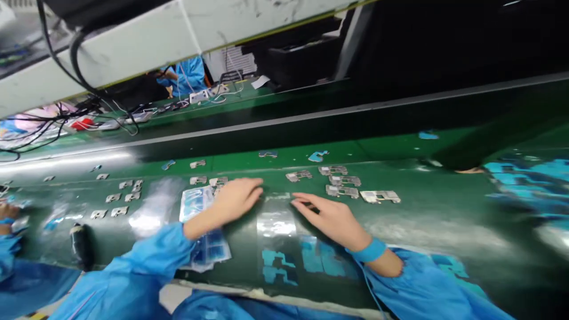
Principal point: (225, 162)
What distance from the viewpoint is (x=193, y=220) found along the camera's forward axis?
0.315 metres

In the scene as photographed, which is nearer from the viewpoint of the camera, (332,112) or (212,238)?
(212,238)

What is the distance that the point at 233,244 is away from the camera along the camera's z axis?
35.5 centimetres

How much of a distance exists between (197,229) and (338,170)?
1.432 ft

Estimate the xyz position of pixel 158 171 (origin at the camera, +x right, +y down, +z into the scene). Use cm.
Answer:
(-30.1, 5.1, 63.8)

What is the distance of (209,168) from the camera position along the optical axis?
1.819 ft

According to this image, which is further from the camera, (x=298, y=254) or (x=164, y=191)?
(x=164, y=191)

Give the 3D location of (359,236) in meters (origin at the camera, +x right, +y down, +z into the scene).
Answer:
(0.236, 0.172, 0.248)

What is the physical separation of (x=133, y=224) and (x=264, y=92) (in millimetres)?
1085

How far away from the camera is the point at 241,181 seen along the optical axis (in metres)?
0.355

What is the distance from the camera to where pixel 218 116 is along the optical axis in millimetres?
1340

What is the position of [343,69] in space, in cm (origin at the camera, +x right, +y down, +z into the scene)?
(57.5, -60.1, 68.8)

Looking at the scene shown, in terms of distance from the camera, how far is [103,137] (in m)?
1.288

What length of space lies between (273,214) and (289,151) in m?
0.290

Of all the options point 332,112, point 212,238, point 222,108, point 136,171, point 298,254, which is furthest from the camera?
point 222,108

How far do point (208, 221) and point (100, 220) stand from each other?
1.691 feet

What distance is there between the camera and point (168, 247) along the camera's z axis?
0.268m

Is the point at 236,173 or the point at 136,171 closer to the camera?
the point at 236,173

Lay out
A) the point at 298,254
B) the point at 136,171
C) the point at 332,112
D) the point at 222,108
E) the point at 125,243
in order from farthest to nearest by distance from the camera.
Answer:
the point at 222,108 > the point at 136,171 > the point at 332,112 > the point at 125,243 > the point at 298,254

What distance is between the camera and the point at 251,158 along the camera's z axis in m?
0.532

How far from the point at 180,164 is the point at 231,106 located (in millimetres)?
602

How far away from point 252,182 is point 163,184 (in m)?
0.388

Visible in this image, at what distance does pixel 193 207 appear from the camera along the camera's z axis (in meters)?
0.443
